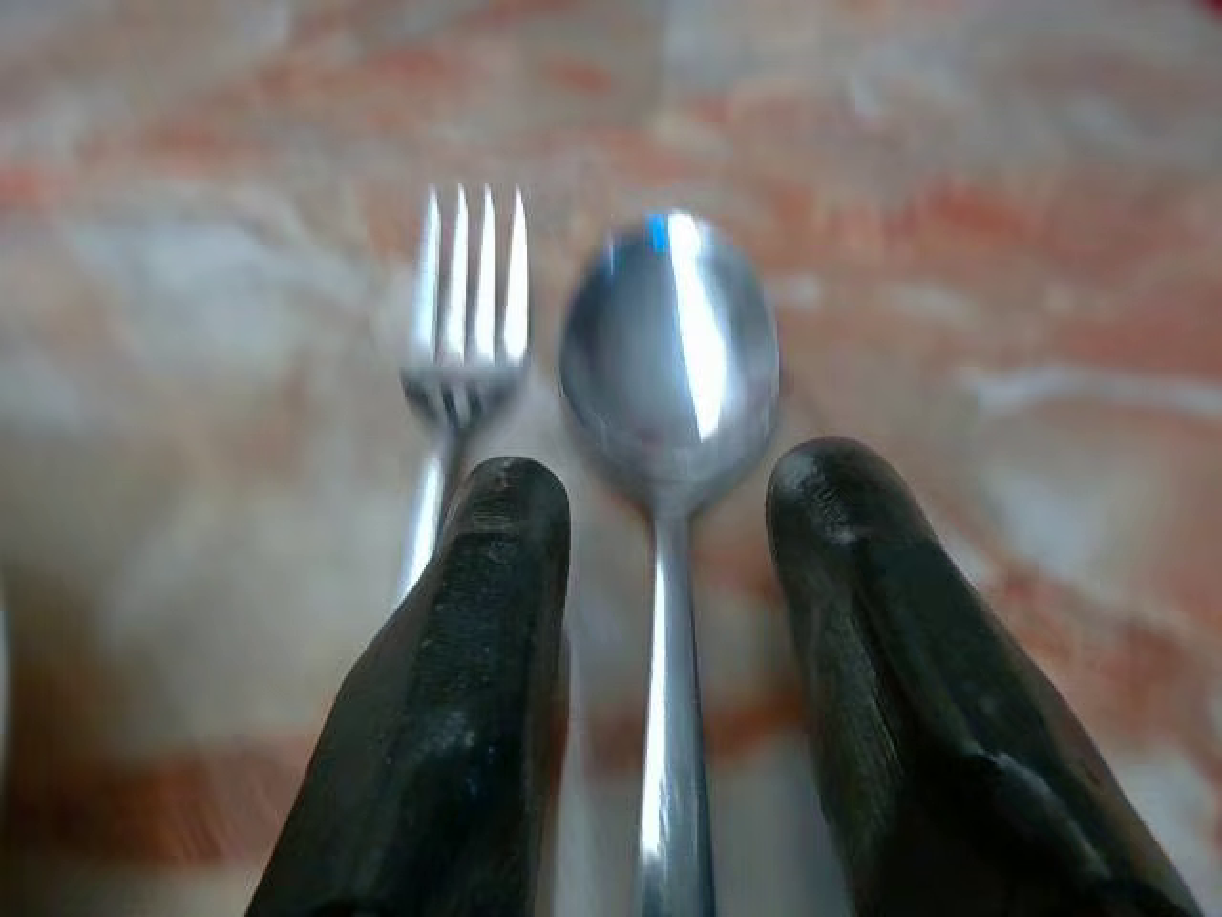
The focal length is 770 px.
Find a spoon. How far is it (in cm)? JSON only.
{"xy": [669, 352], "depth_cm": 12.7}
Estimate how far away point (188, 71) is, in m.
0.239
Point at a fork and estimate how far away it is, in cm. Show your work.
Pixel: (468, 339)
Edges: (405, 395), (508, 397)
Apparent size = sqrt((508 - 405)**2 + (397 - 395)**2) = 103 px
True size ~ 1.9 cm
Distance = focal length * true size / apparent size = 770 * 1.9 / 103 = 14.2 cm
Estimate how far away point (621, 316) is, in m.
0.130
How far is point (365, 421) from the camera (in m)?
0.140
